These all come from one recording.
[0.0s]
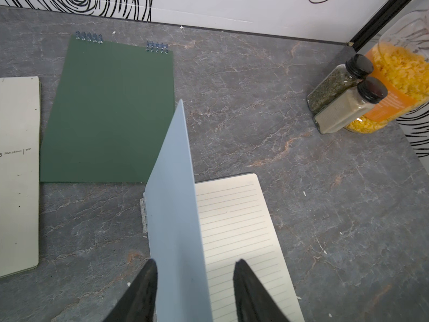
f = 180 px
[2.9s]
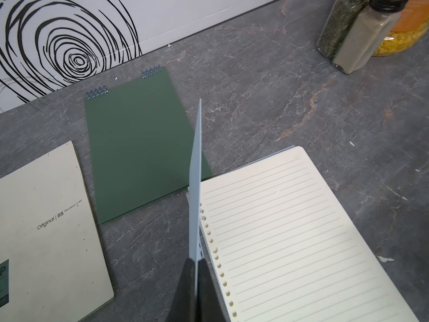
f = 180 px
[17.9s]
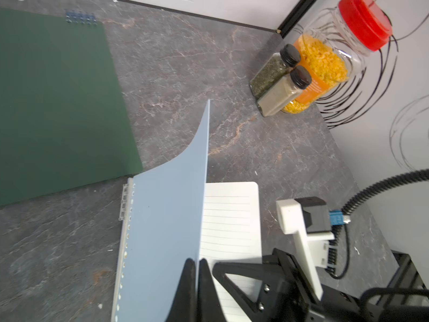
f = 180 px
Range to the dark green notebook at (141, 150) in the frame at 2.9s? The dark green notebook at (141, 150) in the frame at 2.9s sits 0.307 m from the camera.
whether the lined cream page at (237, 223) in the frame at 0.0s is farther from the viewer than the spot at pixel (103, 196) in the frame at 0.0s yes
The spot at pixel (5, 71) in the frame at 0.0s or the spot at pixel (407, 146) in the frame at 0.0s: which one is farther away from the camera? Of the spot at pixel (5, 71) in the frame at 0.0s and the spot at pixel (407, 146) in the frame at 0.0s, the one farther from the camera is the spot at pixel (407, 146) in the frame at 0.0s.
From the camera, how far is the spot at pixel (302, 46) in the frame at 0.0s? The depth of the spot at pixel (302, 46) in the frame at 0.0s is 0.512 m.
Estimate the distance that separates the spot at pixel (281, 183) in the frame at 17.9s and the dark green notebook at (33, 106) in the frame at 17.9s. The direct distance between the spot at pixel (281, 183) in the frame at 17.9s and the dark green notebook at (33, 106) in the frame at 17.9s works out to 0.429 m.
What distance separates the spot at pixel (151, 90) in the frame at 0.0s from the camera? In camera coordinates, the spot at pixel (151, 90) in the frame at 0.0s has a depth of 0.321 m.
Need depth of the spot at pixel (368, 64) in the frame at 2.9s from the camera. Along the camera's viewing axis, the spot at pixel (368, 64) in the frame at 2.9s is 0.371 m out.
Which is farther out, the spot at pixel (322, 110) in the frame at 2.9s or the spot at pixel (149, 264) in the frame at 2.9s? Between the spot at pixel (322, 110) in the frame at 2.9s and the spot at pixel (149, 264) in the frame at 2.9s, the one lying at greater depth is the spot at pixel (322, 110) in the frame at 2.9s.
